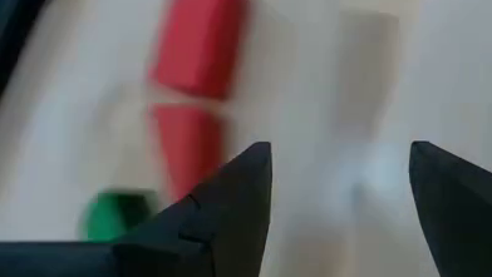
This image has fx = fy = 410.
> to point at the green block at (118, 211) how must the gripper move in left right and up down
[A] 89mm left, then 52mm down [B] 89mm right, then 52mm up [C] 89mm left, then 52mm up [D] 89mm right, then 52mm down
A
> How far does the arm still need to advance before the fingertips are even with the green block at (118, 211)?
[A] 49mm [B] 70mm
A
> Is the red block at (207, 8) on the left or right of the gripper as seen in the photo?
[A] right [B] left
B
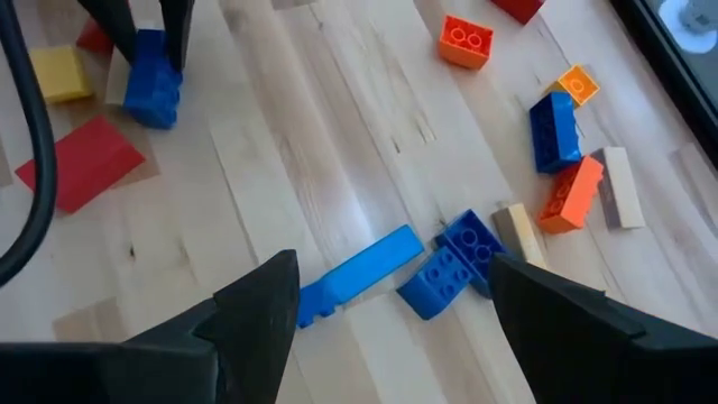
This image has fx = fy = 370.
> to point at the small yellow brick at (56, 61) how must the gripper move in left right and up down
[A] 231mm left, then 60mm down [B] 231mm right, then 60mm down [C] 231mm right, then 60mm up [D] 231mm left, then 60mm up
D
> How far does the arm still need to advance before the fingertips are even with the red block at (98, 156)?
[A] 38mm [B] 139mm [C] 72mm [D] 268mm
B
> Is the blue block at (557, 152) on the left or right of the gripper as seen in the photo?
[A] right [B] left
A
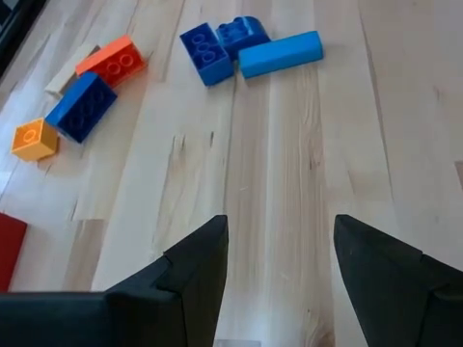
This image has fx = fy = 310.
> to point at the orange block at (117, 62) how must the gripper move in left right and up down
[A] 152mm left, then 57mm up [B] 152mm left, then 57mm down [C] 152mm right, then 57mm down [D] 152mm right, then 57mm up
A
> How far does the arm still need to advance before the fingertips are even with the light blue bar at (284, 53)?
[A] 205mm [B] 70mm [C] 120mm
A
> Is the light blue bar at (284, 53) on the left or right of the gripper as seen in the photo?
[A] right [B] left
A
